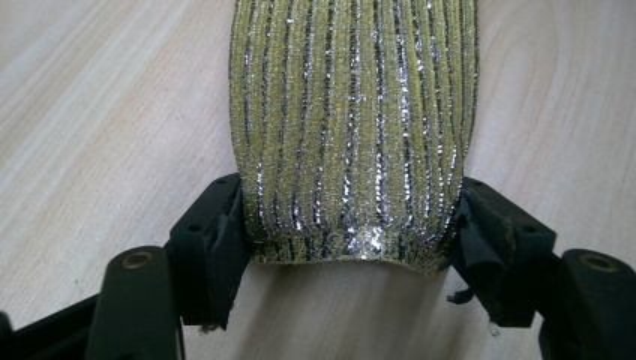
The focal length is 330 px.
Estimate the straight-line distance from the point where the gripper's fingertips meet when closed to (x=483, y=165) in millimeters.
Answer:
49

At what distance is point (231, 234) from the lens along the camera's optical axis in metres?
0.075

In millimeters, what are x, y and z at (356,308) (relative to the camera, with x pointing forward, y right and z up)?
(101, 12, -40)

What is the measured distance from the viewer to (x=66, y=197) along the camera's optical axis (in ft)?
0.364

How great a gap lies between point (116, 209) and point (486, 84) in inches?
5.56

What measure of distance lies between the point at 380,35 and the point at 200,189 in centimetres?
7.5

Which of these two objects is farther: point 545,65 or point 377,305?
point 545,65

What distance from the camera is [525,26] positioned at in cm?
13.0

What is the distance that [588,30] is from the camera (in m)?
0.130

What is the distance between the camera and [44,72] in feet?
0.408

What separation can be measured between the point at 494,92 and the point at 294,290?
0.102m

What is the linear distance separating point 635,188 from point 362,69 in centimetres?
10.9

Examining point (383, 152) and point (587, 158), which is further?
point (587, 158)

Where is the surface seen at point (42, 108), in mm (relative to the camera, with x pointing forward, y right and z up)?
(120, -102, 26)

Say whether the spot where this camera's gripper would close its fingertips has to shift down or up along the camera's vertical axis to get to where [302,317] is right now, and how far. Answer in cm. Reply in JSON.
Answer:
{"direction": "down", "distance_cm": 3.6}

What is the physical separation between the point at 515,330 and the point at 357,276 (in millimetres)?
49

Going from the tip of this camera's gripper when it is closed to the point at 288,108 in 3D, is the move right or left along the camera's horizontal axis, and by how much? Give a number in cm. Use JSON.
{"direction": "left", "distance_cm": 1.7}

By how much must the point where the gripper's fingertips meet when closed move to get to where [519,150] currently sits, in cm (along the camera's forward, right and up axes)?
(0.2, 6.2, 1.7)

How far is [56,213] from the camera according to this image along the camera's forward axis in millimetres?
109

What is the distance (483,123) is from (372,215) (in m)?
0.070

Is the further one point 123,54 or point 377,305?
point 123,54

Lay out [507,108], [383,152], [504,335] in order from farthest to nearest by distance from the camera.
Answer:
[507,108] → [504,335] → [383,152]

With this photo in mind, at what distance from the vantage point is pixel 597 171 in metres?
0.112

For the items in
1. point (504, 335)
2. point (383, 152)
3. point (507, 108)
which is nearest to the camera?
point (383, 152)

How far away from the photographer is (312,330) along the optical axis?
9.9 cm

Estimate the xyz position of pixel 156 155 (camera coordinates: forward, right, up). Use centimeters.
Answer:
(11.5, -5.7, 0.9)

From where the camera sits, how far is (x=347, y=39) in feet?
0.248
